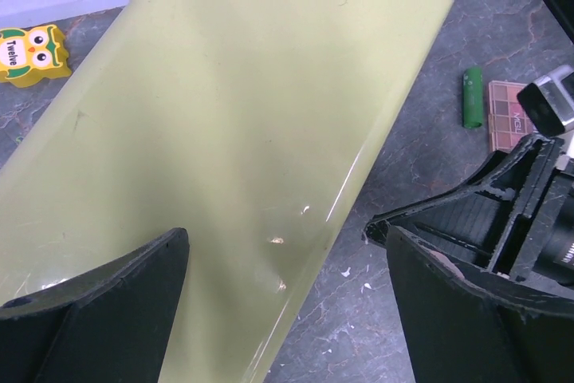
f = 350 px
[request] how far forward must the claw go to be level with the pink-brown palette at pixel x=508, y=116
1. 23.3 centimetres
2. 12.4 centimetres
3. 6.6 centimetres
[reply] 1
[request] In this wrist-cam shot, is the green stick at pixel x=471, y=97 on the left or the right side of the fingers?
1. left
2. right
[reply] 2
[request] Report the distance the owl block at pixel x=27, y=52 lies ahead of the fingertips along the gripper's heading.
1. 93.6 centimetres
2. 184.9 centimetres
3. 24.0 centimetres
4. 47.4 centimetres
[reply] 3
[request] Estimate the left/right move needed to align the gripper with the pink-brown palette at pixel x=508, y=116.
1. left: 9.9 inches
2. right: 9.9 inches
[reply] 2
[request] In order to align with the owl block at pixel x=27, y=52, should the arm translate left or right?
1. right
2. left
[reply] 2
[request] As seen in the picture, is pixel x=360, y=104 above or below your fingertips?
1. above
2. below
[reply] 1
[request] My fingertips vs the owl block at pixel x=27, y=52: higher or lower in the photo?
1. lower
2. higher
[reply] 1
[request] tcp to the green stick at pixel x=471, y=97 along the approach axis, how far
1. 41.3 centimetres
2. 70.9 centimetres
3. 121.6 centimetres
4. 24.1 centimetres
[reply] 4
